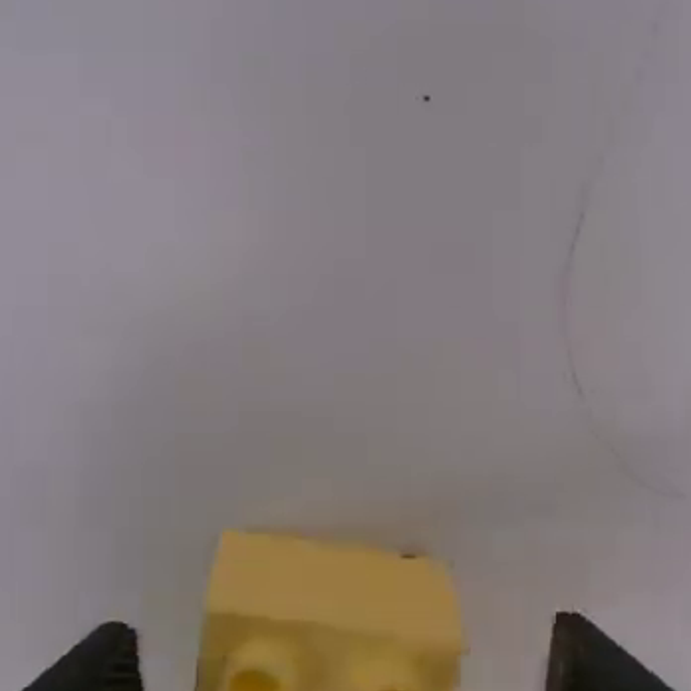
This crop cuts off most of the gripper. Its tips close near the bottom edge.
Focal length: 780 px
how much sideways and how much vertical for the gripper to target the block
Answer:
0.1 cm to the left / 0.9 cm up
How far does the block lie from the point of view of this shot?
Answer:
~8.5 cm
